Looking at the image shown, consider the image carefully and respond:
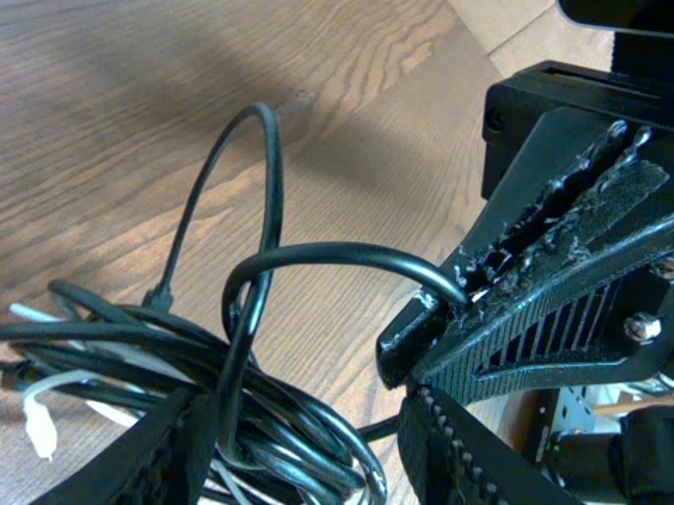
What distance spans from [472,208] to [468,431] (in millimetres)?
564

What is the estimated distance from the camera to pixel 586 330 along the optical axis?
115mm

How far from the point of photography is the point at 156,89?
365mm

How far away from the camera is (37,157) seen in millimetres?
288

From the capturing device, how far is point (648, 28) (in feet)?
0.36

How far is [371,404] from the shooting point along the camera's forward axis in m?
0.39

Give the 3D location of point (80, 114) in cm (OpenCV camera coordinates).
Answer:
(-18.5, -10.0, 31.7)

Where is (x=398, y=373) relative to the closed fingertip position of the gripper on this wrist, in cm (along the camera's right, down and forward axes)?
(2.0, -0.7, 0.7)

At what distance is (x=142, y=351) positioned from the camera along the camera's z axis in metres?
0.12

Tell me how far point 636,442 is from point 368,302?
0.26 meters

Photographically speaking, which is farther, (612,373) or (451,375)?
(612,373)

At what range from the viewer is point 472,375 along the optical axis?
9.9 cm

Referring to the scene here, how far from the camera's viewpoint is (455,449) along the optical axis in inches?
2.96

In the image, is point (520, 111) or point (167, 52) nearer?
point (520, 111)

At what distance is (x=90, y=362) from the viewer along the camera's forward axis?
0.12 m

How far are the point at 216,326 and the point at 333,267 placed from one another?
0.427 feet

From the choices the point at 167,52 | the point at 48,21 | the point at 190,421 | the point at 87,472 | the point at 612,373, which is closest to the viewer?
the point at 87,472

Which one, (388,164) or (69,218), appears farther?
(388,164)

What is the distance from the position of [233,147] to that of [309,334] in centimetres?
17.4

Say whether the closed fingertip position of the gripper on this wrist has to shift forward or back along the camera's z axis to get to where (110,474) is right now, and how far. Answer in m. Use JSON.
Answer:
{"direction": "back", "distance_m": 0.036}

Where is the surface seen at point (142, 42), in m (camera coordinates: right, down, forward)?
(-0.164, -0.176, 0.372)

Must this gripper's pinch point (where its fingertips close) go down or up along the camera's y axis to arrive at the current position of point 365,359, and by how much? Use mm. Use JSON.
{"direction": "down", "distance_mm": 61}

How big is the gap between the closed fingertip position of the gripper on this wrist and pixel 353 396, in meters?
0.30

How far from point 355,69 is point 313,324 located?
33.3 cm

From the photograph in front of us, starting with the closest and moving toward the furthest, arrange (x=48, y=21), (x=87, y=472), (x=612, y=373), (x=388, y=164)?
(x=87, y=472) → (x=612, y=373) → (x=48, y=21) → (x=388, y=164)

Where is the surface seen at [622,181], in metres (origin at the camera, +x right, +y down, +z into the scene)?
(0.060, -0.015, 0.100)
